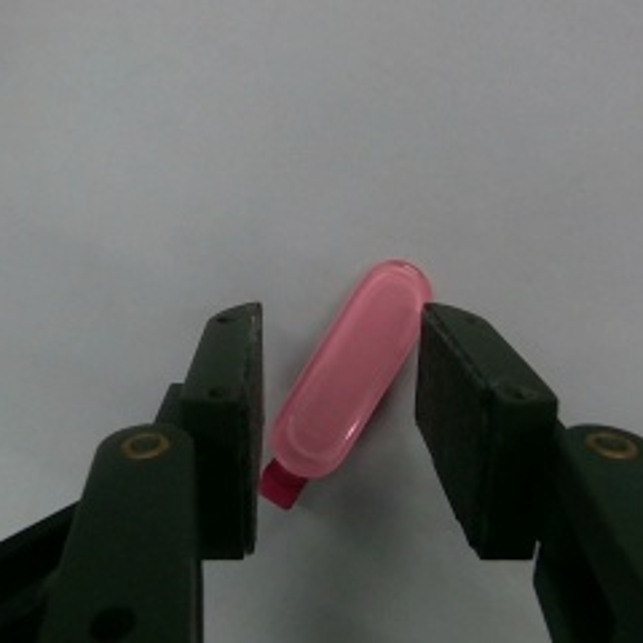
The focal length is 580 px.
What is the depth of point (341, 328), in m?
0.113
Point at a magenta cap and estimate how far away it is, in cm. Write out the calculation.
Pixel: (349, 371)
Endpoints: (271, 500), (414, 267)
Span in the image = √((414 - 271)² + (500 - 267)²) = 273 px
Actual span ≈ 5.4 cm
Distance from the camera = focal length × actual span / span in the image = 580 × 5.4 / 273 = 11.5 cm
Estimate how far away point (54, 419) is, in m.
0.125
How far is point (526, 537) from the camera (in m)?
0.075
